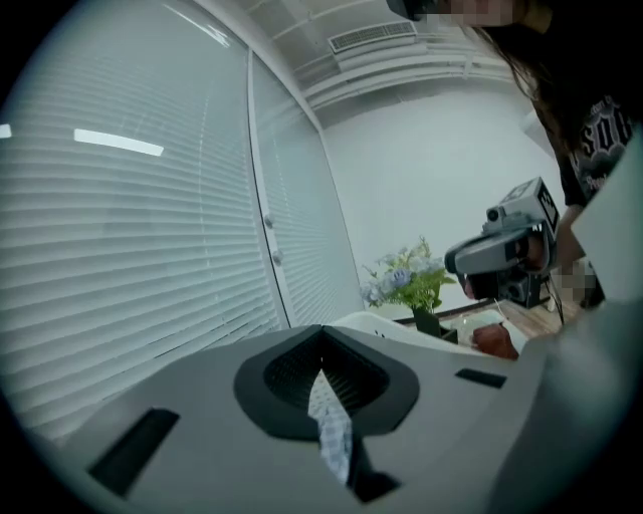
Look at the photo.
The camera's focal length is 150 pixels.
depth to pixel (185,227): 0.7 feet.
distant one of pixel (280,196), pixel (310,129): Pixel (310,129).
viewer distance to pixel (369,119): 4.8 feet.
